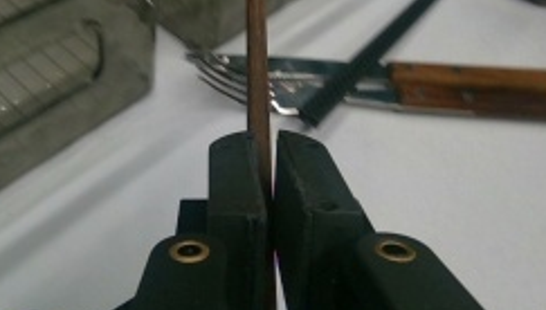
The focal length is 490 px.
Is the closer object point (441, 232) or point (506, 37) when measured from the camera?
point (441, 232)

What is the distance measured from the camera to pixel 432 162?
0.816 ft

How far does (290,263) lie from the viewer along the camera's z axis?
0.266 feet

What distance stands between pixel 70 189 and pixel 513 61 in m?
0.264

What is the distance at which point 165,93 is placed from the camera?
239mm

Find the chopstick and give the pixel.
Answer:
(255, 30)

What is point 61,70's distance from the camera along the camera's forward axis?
0.232 metres

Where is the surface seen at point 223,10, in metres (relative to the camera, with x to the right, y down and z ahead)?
(-0.025, -0.073, 0.243)

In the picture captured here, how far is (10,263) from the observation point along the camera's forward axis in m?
0.176

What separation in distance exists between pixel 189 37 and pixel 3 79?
0.314ft

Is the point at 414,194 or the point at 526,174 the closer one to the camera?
the point at 414,194

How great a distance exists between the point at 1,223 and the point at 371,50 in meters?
0.203

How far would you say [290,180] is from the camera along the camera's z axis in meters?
0.086

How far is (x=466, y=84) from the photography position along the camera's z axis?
0.270m

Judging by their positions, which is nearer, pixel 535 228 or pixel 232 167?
pixel 232 167

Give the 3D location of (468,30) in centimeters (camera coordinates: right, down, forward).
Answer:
(12.1, -7.9, 31.9)

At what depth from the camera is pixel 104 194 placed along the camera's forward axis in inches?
7.90

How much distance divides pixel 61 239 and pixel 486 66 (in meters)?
0.235
